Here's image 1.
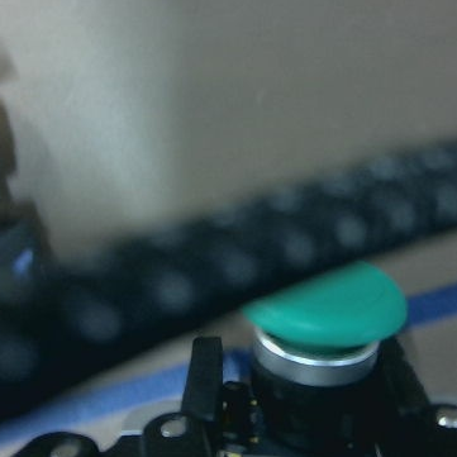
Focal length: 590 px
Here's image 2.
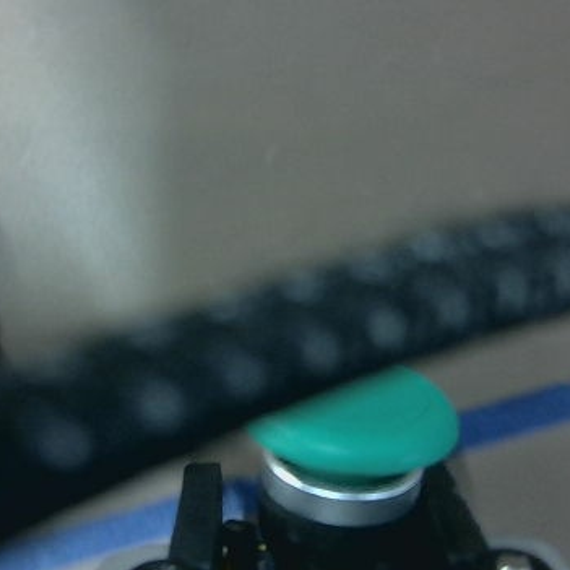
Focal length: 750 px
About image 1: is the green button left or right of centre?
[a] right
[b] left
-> [a]
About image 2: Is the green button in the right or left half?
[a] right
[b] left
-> [a]
